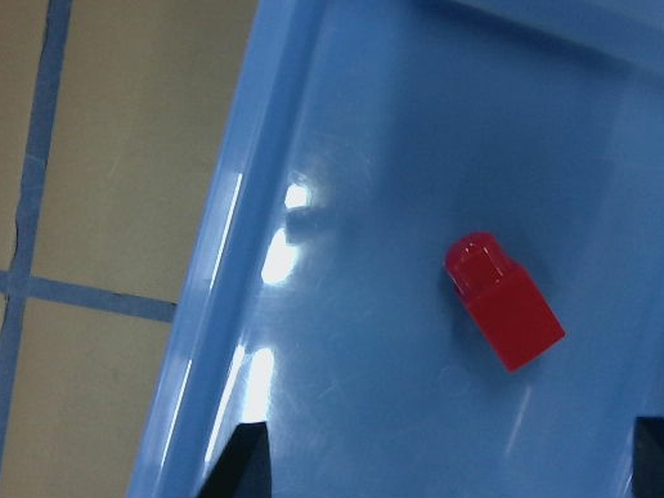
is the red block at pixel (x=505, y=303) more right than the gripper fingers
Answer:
Yes.
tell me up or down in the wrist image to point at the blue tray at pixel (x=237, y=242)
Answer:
Shift up.
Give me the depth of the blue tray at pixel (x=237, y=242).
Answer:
9.7 in, roughly.
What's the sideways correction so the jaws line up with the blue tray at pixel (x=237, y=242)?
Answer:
That's 3.2 in left.
